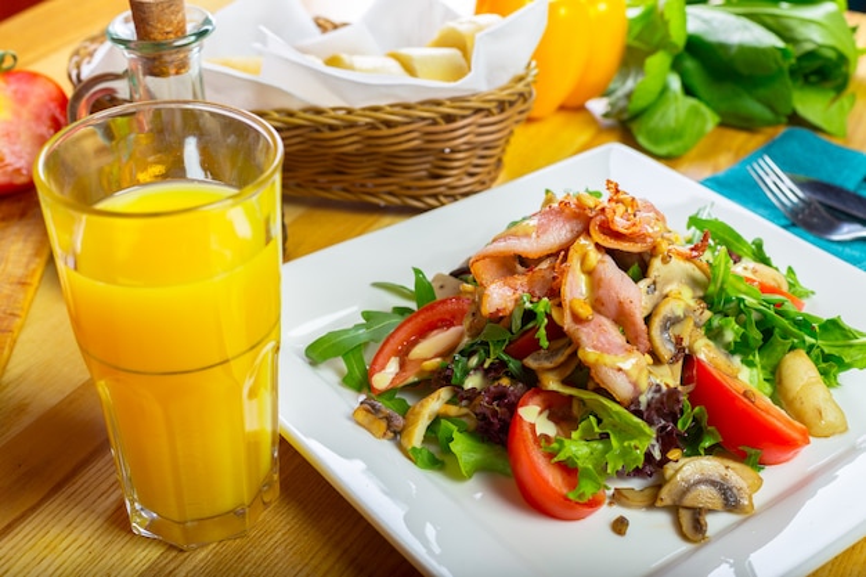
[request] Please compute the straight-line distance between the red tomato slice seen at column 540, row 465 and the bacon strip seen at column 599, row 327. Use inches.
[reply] 2
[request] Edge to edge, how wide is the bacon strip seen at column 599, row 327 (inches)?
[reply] 1
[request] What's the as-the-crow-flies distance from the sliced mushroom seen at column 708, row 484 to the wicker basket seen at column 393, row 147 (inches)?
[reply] 10
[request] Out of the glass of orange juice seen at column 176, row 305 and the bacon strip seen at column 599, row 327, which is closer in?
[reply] glass of orange juice
